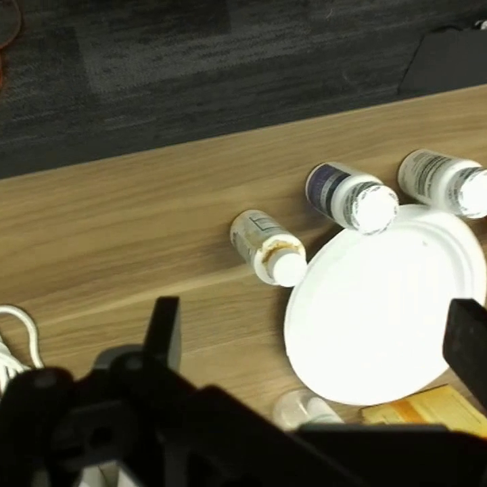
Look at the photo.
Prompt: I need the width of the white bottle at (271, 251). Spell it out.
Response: four centimetres

